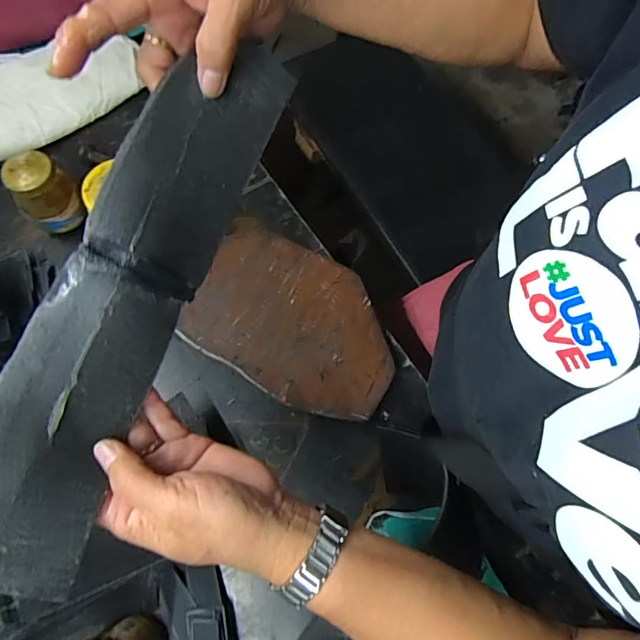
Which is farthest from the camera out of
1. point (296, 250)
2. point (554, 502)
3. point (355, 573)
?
point (296, 250)

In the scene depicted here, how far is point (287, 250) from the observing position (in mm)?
556

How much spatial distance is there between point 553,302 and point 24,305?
531 mm

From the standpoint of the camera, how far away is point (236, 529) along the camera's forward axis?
247mm

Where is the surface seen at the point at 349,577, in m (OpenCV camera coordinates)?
(0.017, 0.146, 0.260)

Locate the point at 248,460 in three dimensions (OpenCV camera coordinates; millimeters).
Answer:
(-46, 90, 293)

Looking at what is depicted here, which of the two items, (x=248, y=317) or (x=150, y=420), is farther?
(x=248, y=317)

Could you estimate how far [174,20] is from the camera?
0.282 m

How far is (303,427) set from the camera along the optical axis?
0.499 m

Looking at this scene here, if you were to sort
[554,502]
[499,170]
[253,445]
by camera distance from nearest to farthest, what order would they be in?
[554,502], [253,445], [499,170]

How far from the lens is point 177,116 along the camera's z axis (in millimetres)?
290

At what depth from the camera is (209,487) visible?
250mm

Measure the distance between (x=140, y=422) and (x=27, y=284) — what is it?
1.153 ft

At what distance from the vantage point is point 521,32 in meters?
0.333

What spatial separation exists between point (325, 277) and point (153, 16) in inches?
12.42

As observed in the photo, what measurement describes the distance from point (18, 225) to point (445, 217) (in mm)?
637

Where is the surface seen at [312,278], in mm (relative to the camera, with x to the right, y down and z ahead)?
(-10, -49, 542)

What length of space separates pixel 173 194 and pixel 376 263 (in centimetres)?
112.2

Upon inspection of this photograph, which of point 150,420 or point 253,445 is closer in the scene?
point 150,420

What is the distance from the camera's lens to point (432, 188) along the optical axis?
79.1 centimetres

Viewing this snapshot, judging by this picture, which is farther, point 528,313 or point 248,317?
point 248,317

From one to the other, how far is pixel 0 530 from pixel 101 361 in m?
0.095

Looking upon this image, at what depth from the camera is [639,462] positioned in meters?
0.183
